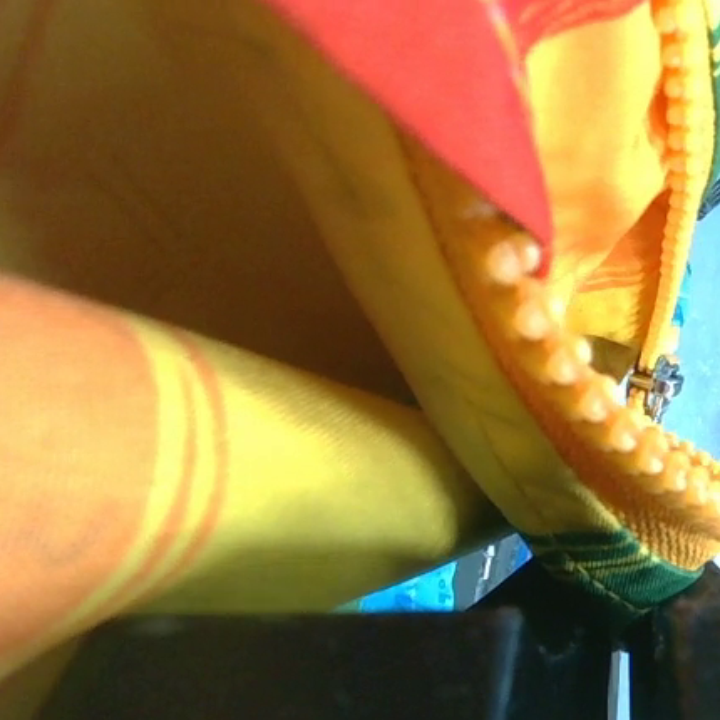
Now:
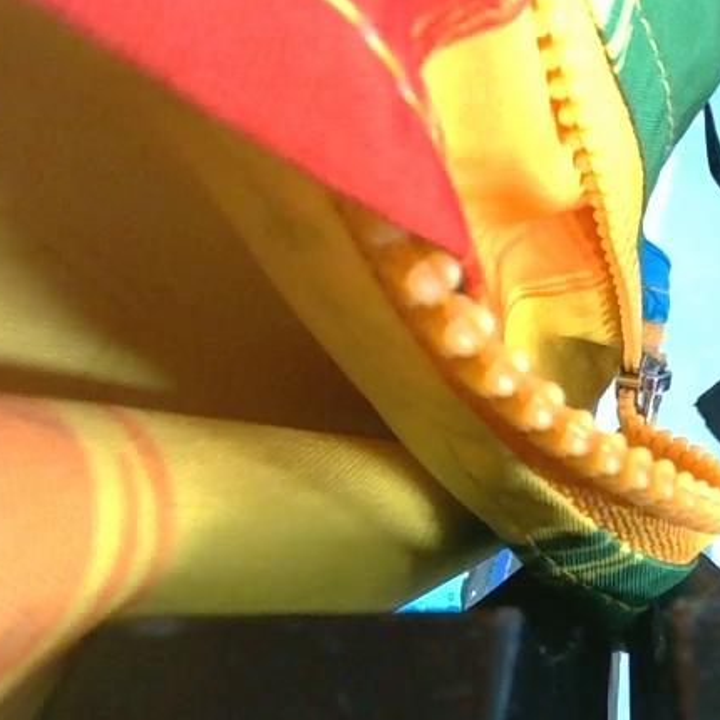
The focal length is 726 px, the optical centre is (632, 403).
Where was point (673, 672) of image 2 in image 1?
on the gripper
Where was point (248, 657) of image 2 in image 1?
on the gripper
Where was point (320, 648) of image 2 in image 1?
on the gripper
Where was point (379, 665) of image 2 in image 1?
on the gripper
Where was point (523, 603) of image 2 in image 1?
on the gripper
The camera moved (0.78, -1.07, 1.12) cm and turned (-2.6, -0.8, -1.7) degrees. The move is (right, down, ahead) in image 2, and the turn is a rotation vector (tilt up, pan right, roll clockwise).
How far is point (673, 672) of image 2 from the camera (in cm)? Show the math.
Same point in image 1: it moves with the camera, so can't triangulate
Depth by eye ≈ 3.6 cm
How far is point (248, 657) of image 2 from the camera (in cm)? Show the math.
Same point in image 1: it moves with the camera, so can't triangulate
Depth by eye ≈ 3.3 cm
